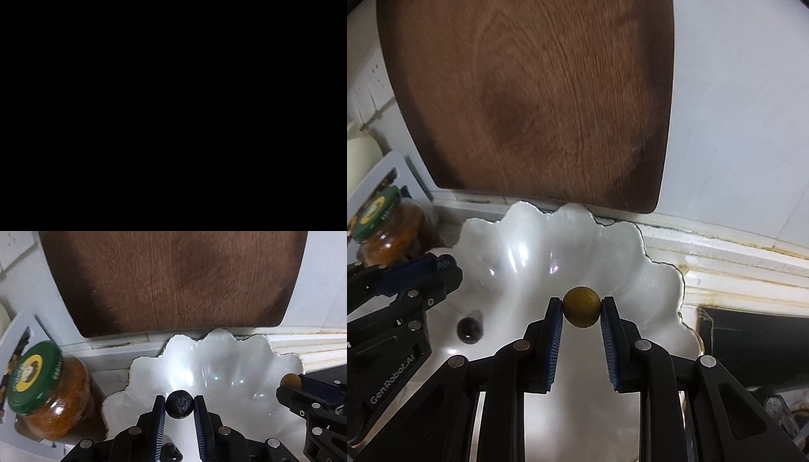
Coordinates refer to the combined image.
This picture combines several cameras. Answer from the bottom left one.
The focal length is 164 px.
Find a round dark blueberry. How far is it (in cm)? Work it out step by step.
Location: (180, 408)
Edges: (179, 390), (179, 419)
Size in pixels = 419 − 390 = 29 px
Physical size ≈ 2.2 cm
Distance = focal length × physical size ÷ size in pixels = 164 × 2.2 ÷ 29 = 12.4 cm
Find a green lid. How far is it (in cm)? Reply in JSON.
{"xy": [48, 390], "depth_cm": 10.2}
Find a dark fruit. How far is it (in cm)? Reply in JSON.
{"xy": [171, 454], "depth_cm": 16.5}
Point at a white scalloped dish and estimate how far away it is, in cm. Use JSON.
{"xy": [234, 361], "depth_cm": 23.2}
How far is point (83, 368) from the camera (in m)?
0.15
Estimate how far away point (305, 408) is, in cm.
9.0
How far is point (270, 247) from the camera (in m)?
0.11
